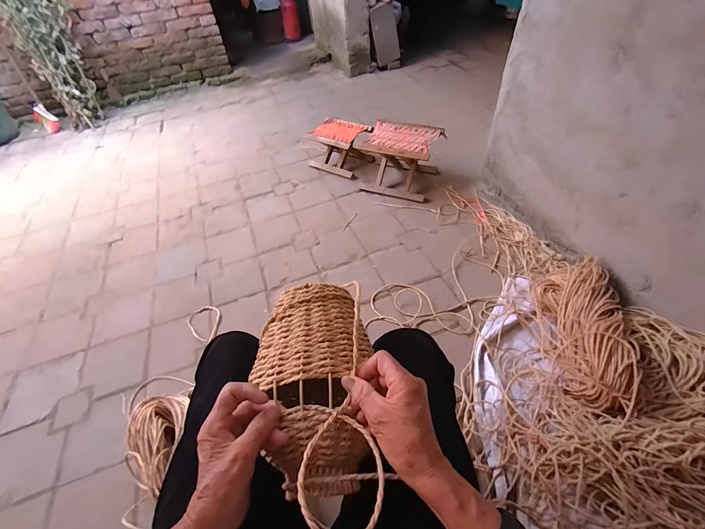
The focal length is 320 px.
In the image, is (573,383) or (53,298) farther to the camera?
(53,298)

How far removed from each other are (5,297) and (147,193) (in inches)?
28.05

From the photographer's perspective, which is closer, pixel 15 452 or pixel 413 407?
pixel 413 407

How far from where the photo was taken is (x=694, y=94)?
70.6cm

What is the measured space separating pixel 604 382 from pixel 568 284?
0.33 meters

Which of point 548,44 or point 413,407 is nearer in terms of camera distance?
point 413,407

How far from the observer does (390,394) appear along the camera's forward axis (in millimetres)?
319

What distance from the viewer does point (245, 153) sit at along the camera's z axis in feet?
6.29

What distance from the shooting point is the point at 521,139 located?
1.21 metres

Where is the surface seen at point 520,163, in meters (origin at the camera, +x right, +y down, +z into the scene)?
(0.652, -0.392, 1.252)

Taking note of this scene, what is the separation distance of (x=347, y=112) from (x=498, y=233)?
5.591 feet

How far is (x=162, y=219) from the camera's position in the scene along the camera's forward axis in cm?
155.4

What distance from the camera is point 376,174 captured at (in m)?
1.62

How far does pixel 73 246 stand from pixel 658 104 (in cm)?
209.2

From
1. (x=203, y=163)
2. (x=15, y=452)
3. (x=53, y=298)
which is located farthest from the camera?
(x=203, y=163)

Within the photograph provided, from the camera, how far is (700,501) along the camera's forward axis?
0.69 metres

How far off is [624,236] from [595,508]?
738 millimetres

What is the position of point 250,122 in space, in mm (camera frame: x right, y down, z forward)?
(-710, -990, 2248)

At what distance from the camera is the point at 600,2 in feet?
2.71

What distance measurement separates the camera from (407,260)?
1.25 metres

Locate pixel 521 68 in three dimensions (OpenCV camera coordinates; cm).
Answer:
(57.5, -66.5, 109.4)

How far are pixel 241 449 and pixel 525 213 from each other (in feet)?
4.47

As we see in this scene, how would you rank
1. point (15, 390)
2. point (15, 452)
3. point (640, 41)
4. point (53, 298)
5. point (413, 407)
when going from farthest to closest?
point (53, 298)
point (15, 390)
point (15, 452)
point (640, 41)
point (413, 407)
